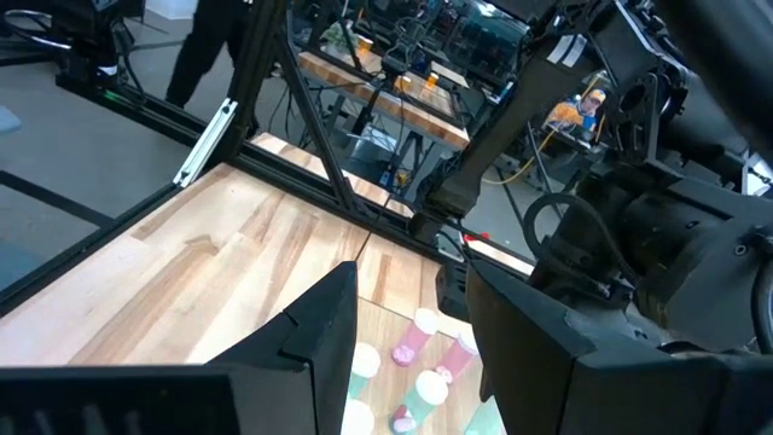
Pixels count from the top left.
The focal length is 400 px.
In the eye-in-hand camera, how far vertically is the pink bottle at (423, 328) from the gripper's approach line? 17.7 centimetres down.
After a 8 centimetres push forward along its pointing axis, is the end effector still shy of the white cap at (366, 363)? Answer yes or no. Yes.
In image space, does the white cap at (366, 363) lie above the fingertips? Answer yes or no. No.
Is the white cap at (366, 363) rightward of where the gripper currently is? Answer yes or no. No.
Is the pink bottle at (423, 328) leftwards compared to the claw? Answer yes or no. No.
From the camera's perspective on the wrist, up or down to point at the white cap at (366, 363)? Down.
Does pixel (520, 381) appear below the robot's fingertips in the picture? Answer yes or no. Yes.
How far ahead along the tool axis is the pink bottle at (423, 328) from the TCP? 21.6 centimetres.
